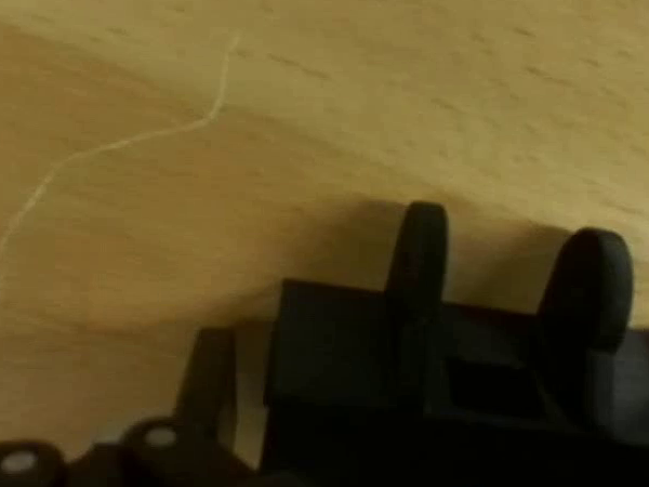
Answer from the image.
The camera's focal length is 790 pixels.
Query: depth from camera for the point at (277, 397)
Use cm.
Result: 12.8 centimetres from the camera.
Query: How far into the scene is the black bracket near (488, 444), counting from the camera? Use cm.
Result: 13.1 centimetres or so.
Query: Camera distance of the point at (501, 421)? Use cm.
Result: 13.1 centimetres or so.
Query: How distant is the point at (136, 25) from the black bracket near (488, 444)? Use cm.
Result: I get 9.0 centimetres.
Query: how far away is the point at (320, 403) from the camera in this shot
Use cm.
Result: Its depth is about 12.7 centimetres.
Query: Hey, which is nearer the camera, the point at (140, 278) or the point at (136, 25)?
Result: That's the point at (136, 25).
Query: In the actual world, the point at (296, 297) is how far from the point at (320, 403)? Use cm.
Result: Close to 2.9 centimetres.
